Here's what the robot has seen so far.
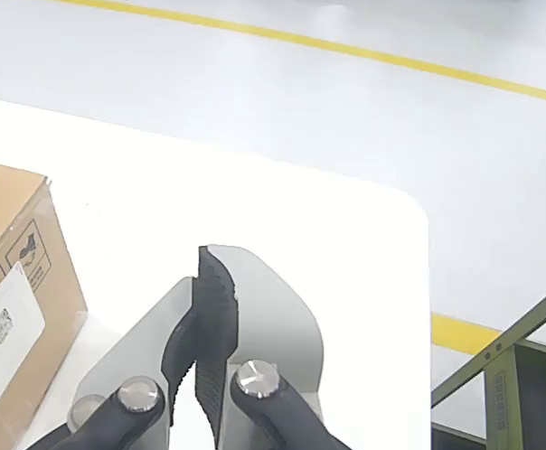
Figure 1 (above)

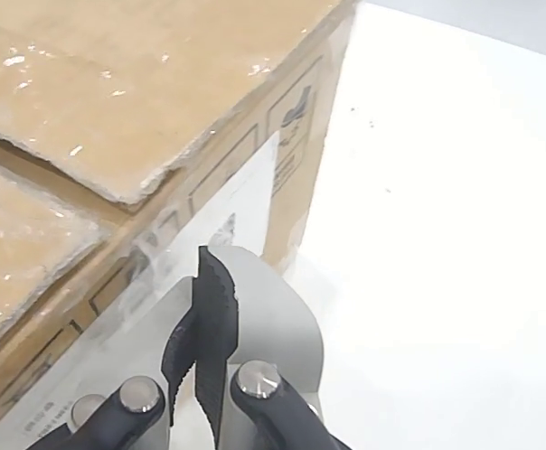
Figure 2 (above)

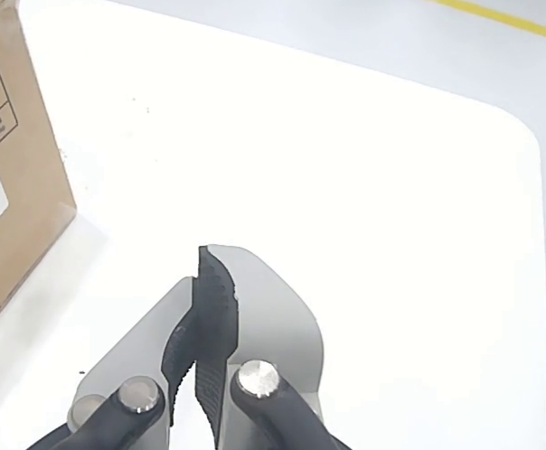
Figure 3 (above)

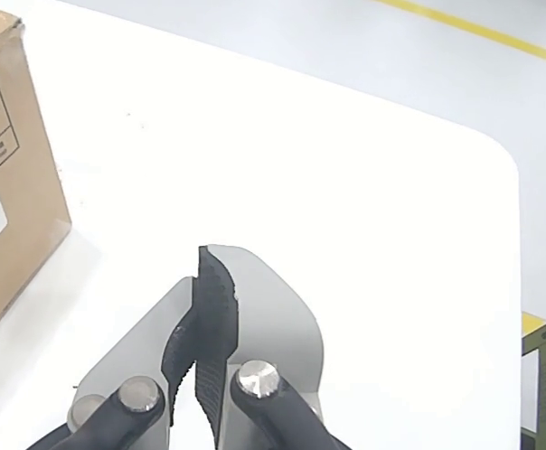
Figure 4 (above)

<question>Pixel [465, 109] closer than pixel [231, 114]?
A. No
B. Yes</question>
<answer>A</answer>
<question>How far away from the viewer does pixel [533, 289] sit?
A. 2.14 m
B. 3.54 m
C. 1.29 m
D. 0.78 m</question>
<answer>C</answer>
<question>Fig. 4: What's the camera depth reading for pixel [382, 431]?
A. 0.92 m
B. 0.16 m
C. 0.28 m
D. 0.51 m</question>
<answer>C</answer>
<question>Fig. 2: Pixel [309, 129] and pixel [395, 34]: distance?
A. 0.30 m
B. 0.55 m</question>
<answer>A</answer>
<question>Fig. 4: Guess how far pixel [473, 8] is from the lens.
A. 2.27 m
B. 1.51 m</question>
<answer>A</answer>
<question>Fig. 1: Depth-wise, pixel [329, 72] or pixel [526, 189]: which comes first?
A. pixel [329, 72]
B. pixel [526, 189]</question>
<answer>B</answer>
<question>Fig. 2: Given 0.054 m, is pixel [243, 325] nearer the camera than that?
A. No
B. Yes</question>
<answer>A</answer>
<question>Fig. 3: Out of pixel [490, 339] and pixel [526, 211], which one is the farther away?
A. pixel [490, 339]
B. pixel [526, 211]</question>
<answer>B</answer>
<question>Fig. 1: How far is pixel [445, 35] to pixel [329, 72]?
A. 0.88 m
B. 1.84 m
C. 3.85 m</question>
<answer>A</answer>
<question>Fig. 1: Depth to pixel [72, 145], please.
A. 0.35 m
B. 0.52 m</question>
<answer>B</answer>
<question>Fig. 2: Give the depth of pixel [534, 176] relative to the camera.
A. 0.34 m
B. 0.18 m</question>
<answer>A</answer>
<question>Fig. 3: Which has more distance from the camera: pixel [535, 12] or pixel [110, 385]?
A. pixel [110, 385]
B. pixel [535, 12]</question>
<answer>B</answer>
